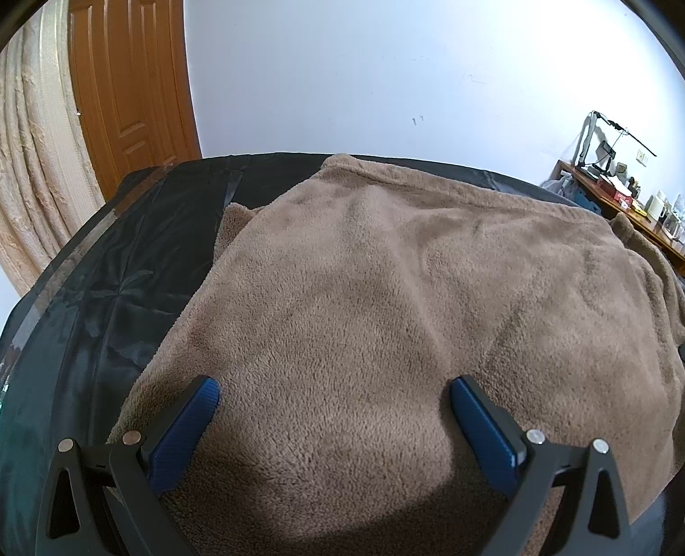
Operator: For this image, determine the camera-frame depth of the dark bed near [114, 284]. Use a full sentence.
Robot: The photo places the dark bed near [114, 284] at a depth of 0.188m.
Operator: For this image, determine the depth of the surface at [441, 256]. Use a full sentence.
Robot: The photo places the surface at [441, 256] at a depth of 0.158m.
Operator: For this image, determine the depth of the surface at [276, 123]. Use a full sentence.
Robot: The photo places the surface at [276, 123] at a depth of 1.432m.
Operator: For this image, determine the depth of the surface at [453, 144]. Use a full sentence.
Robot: The photo places the surface at [453, 144] at a depth of 1.367m.
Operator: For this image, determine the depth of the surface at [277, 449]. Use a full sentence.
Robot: The photo places the surface at [277, 449] at a depth of 0.081m.
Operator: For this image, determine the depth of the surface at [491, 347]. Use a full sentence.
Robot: The photo places the surface at [491, 347] at a depth of 0.110m.
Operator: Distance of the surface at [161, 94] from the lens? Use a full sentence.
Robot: The surface at [161, 94] lies at roughly 0.939m from the camera.
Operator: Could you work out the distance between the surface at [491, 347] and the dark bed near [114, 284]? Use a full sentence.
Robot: The straight-line distance between the surface at [491, 347] and the dark bed near [114, 284] is 0.287m.
